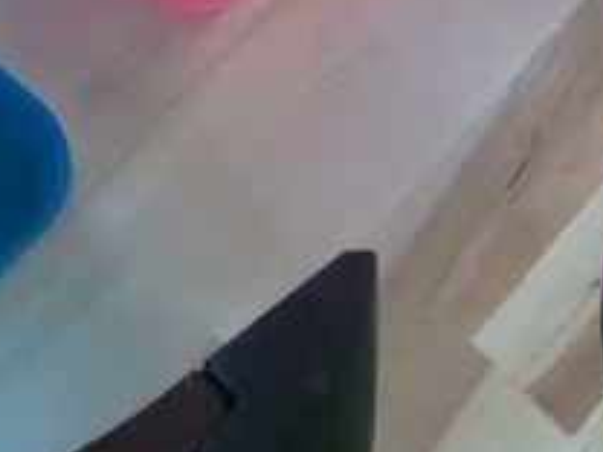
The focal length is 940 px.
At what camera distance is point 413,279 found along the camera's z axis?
278 millimetres

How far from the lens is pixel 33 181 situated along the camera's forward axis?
0.265m

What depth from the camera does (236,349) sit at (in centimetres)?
8.1

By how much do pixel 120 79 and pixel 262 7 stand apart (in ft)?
0.149

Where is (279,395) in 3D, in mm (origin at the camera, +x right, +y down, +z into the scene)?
(-1, 12, 72)

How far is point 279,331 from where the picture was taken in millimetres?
84

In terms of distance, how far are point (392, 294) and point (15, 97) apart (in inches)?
4.82

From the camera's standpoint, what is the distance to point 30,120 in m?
0.214

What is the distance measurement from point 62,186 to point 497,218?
13.3cm

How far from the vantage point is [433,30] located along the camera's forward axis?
28.0 cm

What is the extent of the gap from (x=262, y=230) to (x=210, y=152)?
0.027 m

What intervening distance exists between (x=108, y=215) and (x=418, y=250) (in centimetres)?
8.9

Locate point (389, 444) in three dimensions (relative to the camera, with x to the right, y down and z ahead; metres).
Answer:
(0.026, 0.063, 0.276)

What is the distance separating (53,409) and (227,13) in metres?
0.119

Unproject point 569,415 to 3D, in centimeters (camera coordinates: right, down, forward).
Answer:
(8.2, 5.7, 28.3)

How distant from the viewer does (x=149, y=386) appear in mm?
269

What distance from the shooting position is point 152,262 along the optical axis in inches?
10.61

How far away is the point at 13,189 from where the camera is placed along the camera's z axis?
26.5 cm
